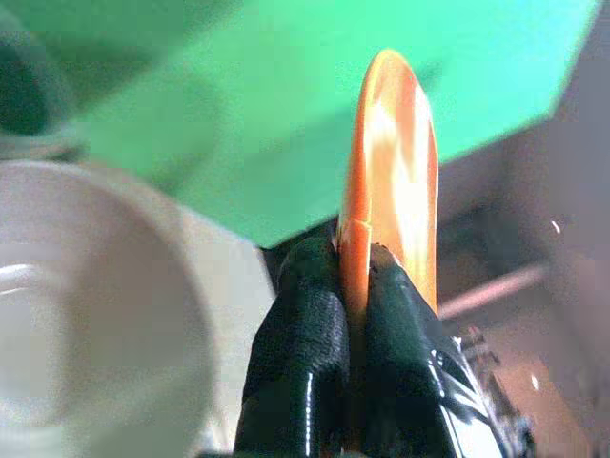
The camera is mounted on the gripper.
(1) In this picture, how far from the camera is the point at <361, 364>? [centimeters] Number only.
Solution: 6.6
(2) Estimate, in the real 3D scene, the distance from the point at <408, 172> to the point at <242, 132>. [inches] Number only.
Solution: 9.6
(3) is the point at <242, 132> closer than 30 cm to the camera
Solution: No.
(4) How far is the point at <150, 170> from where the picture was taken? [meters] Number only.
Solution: 0.389
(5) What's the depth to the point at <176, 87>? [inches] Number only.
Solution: 12.2
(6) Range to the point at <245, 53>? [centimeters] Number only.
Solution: 30.6
